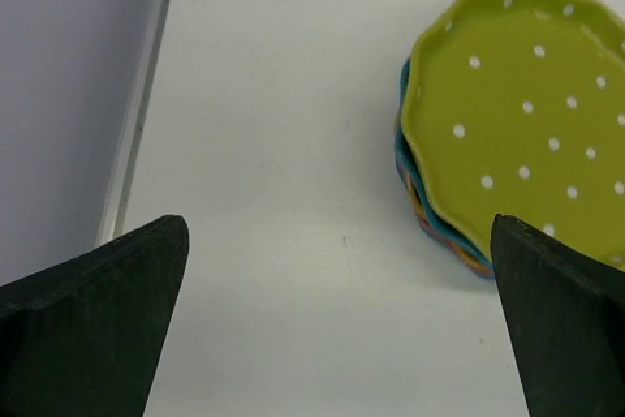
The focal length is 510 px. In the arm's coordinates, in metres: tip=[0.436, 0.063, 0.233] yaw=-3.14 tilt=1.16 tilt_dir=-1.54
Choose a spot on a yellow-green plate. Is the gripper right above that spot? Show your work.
Yellow-green plate: pixel (547, 119)
Spot straight below the gripper: (369, 280)
Offset right in the image ≈ 0.112 m
Offset up in the image ≈ 0.090 m
Image right, in the arm's axes = (cos(yaw), sin(yaw)) = (cos(-3.14), sin(-3.14)) = (-1.000, -0.002)
Image up, in the arm's axes = (-sin(yaw), cos(yaw)) = (0.002, -1.000)
Move = offset right · image right + offset up · image up = 0.112 · (-1.000, -0.002) + 0.090 · (0.002, -1.000) = (-0.112, -0.090) m
New position = tip + move = (0.436, 0.063) + (-0.112, -0.090) = (0.324, -0.027) m
Distance to move = √((-0.112)² + (-0.090)²) = 0.144 m
Lined up (within 0.02 m)? 0.144 ≥ 0.02, so no
